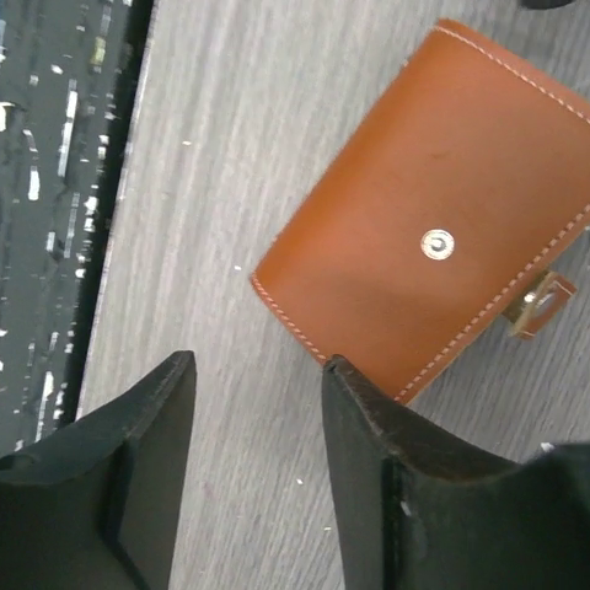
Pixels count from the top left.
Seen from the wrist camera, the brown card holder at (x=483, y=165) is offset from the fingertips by 6.5 centimetres to the right.
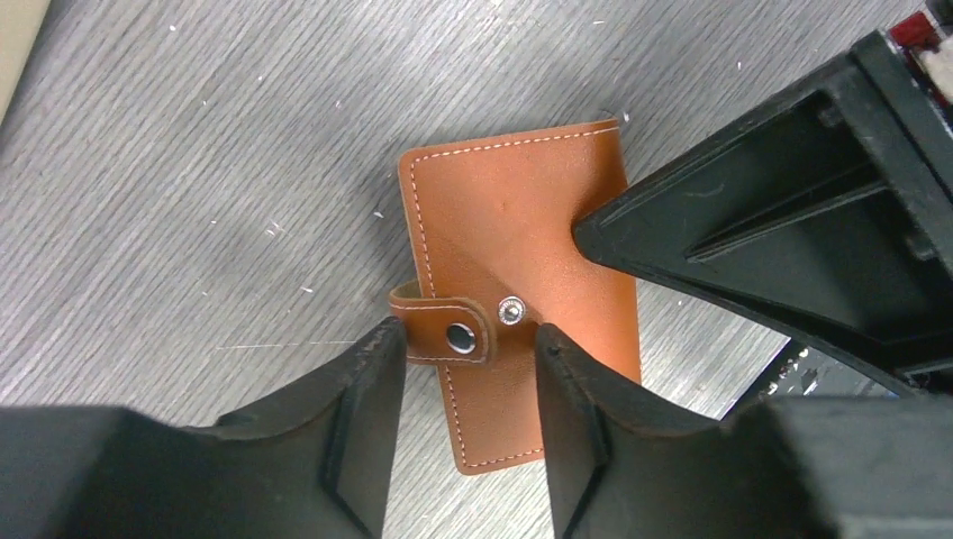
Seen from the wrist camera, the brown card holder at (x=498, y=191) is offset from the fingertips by 0.9 centimetres to the right.
